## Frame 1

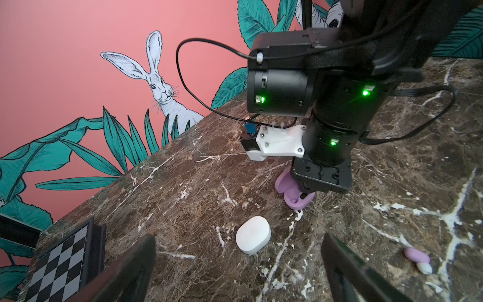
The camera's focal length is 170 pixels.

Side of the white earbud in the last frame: right.
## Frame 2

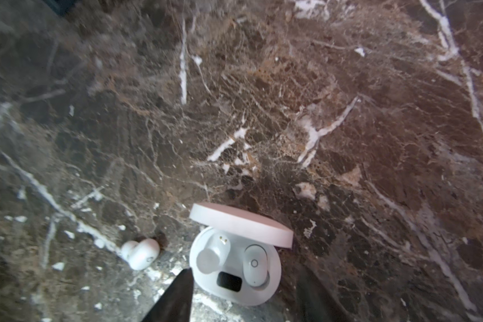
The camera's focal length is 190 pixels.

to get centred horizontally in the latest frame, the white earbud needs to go right.
